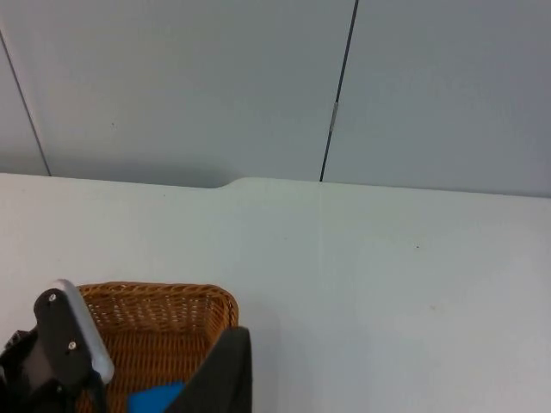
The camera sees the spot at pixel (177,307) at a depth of 56 cm.
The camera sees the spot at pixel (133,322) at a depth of 57 cm.
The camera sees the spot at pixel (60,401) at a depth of 37 cm.
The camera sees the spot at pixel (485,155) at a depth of 71 cm.
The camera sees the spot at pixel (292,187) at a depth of 75 cm.
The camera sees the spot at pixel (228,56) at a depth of 60 cm.
